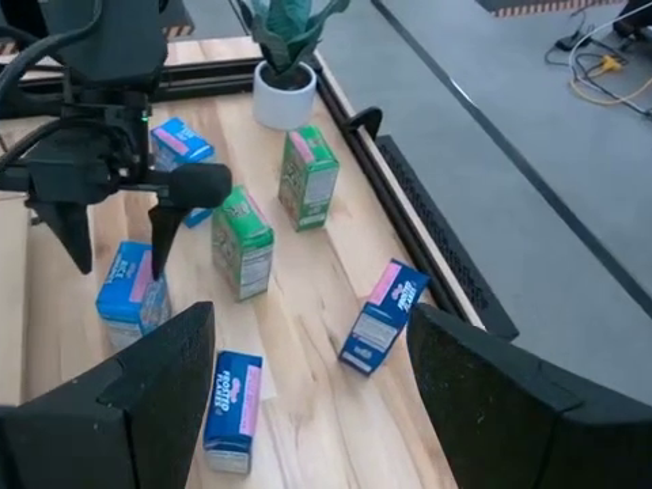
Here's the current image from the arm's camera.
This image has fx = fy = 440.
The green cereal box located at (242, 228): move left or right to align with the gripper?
right
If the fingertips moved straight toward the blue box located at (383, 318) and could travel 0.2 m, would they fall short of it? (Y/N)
Y
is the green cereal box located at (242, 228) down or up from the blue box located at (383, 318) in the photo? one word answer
up
